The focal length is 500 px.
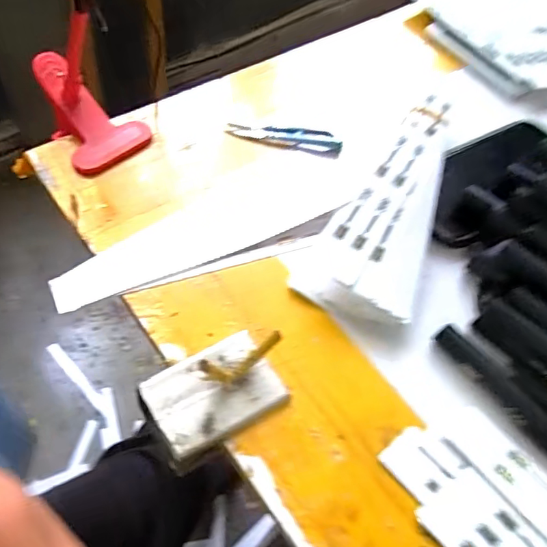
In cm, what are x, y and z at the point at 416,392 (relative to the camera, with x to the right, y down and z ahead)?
(9.1, 7.9, 33.2)

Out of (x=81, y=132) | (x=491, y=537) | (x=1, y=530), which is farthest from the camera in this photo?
(x=81, y=132)

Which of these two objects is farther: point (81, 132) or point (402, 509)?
point (81, 132)

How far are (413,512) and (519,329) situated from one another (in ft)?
0.46

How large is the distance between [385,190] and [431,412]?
162 mm

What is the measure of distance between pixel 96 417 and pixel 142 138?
743 mm

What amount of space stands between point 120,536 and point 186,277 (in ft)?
1.26

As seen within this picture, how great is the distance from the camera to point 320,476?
0.963 ft

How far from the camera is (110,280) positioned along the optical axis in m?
0.35

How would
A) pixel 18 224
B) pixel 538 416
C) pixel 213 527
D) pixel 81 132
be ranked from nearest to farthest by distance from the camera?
pixel 538 416, pixel 81 132, pixel 213 527, pixel 18 224

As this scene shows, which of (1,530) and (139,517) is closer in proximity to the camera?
(1,530)

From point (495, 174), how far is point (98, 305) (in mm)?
900

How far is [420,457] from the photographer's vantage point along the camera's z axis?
30.7cm

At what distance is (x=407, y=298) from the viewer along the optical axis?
356mm

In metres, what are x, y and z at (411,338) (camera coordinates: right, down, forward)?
(0.091, 0.046, 0.347)

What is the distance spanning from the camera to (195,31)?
1.91m

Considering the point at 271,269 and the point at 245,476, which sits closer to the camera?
the point at 245,476

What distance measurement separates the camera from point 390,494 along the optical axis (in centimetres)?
29.2

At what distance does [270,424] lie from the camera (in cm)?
30.7

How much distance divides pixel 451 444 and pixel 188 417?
16.2cm

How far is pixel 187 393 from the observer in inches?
12.03

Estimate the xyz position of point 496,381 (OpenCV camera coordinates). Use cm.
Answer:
(14.1, 7.2, 33.5)

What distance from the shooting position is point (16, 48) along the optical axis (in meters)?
1.29
